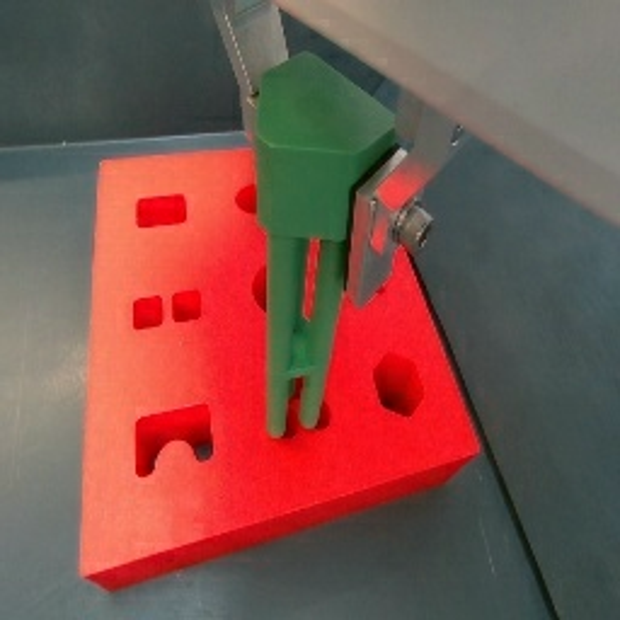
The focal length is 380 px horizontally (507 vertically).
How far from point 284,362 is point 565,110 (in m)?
0.13

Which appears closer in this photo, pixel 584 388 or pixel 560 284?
pixel 584 388

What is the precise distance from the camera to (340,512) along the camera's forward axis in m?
0.24

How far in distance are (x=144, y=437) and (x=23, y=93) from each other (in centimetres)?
28.5

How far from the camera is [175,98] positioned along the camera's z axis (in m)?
0.38

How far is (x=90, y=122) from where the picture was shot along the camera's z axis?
368mm

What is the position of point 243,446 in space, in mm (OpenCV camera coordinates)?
(-34, 59, 217)

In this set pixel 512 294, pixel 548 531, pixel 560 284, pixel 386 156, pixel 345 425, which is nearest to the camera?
pixel 386 156

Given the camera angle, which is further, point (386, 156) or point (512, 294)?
point (512, 294)

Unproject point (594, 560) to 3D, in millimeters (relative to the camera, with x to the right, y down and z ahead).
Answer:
(182, 118, 235)

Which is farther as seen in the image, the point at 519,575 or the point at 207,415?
the point at 519,575

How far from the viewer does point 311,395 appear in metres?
0.20

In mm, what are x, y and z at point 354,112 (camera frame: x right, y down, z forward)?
(16, -45, 114)

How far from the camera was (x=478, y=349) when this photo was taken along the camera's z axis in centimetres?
30.7

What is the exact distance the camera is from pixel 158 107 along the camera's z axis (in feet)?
1.24

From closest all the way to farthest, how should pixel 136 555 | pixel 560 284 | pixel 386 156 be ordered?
pixel 386 156
pixel 136 555
pixel 560 284

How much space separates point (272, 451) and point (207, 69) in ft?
0.98

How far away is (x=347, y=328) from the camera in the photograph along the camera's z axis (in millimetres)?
263

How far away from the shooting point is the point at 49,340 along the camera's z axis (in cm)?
28.0

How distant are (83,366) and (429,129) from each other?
0.895ft

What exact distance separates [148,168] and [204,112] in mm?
118

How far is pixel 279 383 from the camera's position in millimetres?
184

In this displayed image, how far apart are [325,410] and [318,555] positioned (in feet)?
0.24
